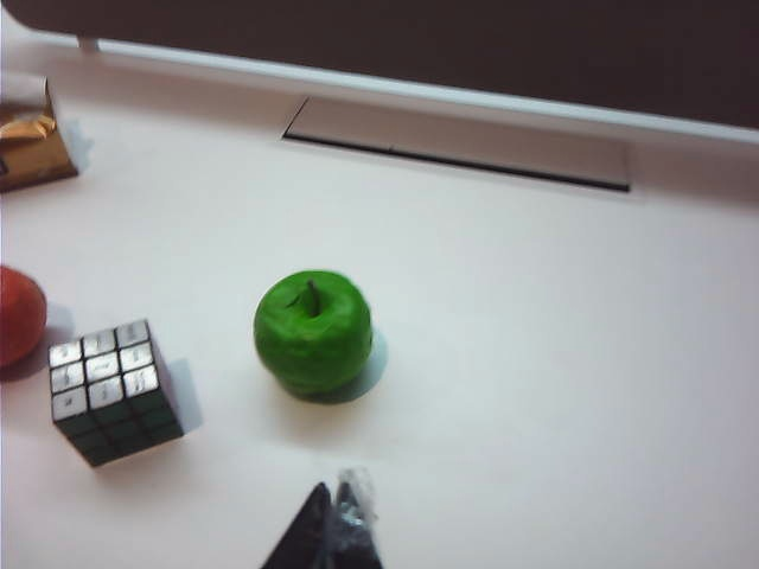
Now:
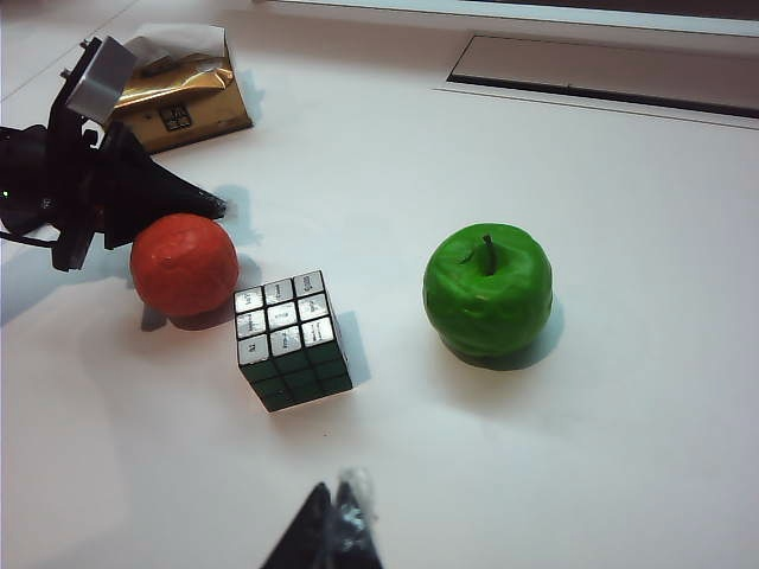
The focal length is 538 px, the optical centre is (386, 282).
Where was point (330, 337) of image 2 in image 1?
[154, 385]
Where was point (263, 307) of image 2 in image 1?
[81, 360]
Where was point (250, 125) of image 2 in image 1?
[75, 173]
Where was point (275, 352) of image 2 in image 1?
[94, 405]
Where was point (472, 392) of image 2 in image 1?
[304, 428]
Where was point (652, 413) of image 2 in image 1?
[460, 429]
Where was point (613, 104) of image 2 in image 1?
[432, 165]
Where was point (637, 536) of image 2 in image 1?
[448, 541]
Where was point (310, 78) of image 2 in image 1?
[143, 130]
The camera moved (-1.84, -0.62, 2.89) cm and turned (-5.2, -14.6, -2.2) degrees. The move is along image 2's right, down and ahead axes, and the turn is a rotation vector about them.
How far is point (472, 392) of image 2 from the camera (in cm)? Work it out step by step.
Same point in image 1: (304, 428)
Lens distortion: small
Without the rotation = (304, 428) rotated by (5.2, 14.6, 2.2) degrees = (438, 375)
Shift in x = 438 - 472 = -34 px
Pixels from centre = 438 - 386 = 52 px
Depth = (focal length * move right - pixels from centre * move ahead) / shift = (538 * (-1.84) - 52 * 2.89) / (-34) = (-989.92 - 150.28) / (-34) = -1140.2 / (-34) = 33.5 cm
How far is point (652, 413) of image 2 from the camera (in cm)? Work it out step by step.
Same point in image 1: (460, 429)
Lens distortion: small
Without the rotation = (460, 429) rotated by (5.2, 14.6, 2.2) degrees = (600, 391)
Shift in x = 600 - 652 = -52 px
Pixels from centre = 600 - 386 = 214 px
Depth = (focal length * move right - pixels from centre * move ahead) / shift = (538 * (-1.84) - 214 * 2.89) / (-52) = (-989.92 - 618.46) / (-52) = -1608.38 / (-52) = 30.9 cm
